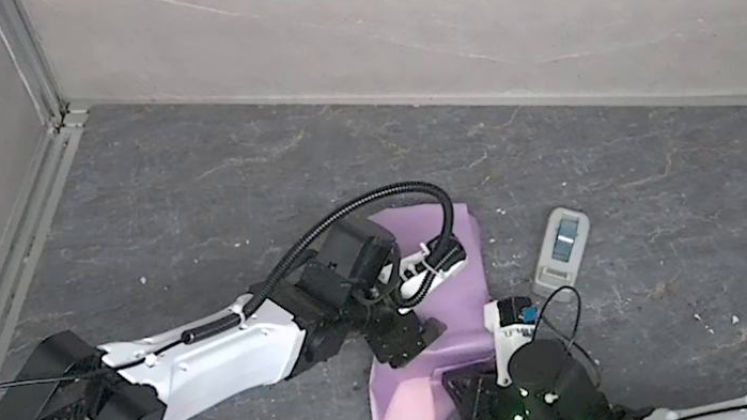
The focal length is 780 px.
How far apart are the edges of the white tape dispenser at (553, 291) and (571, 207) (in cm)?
11.7
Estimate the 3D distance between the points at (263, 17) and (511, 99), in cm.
40.9
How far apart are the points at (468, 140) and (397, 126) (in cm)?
11.3
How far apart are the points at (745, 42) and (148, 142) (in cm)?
92.3
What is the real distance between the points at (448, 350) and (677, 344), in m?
0.306
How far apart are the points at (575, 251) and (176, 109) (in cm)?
64.7
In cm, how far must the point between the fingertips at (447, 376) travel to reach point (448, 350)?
4.6
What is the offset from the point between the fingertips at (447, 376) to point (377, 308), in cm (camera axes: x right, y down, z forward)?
-7.9, -10.3, -13.3
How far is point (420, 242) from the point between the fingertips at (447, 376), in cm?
20.1
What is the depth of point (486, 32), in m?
1.165
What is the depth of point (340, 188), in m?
1.122
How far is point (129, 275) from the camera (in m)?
1.034
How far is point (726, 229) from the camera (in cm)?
108.2
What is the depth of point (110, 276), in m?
1.035
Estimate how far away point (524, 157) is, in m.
1.165
